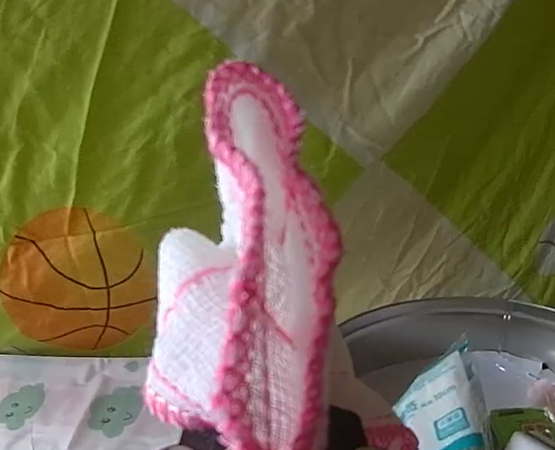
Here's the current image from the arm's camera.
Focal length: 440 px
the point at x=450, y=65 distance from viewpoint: 31.7 centimetres
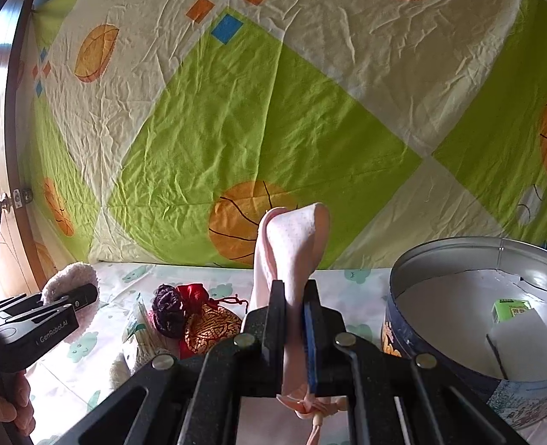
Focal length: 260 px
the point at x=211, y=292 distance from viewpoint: 39.4 centimetres
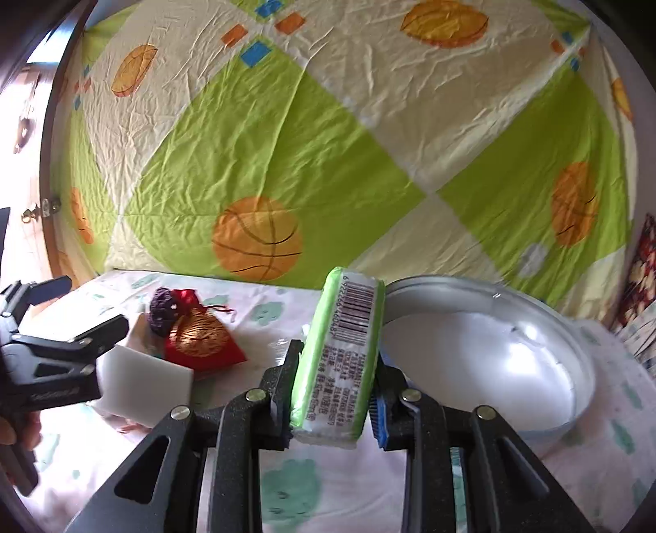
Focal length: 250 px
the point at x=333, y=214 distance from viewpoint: 34.0 centimetres
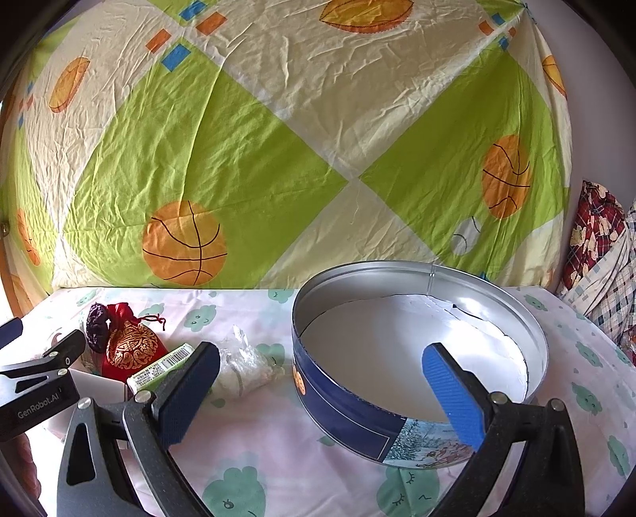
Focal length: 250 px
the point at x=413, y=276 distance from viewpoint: 34.7 centimetres
